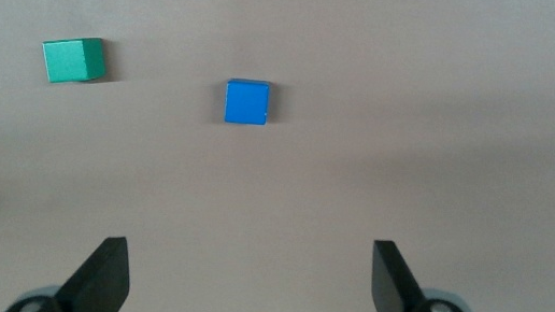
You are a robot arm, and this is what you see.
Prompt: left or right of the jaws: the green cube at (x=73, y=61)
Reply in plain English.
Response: Left!

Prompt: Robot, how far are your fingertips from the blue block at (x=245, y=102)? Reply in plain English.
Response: About 34.1 centimetres straight-line.

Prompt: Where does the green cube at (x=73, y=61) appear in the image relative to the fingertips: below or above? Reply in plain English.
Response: In the image, the green cube at (x=73, y=61) is above the fingertips.

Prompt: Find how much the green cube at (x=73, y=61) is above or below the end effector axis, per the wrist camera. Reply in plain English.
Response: Move 6.6 centimetres up.

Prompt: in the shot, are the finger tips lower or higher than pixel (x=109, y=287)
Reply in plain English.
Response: In the shot, the finger tips appear higher than pixel (x=109, y=287).

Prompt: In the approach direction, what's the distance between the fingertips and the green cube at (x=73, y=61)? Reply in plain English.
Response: I'd say 34.4 centimetres.

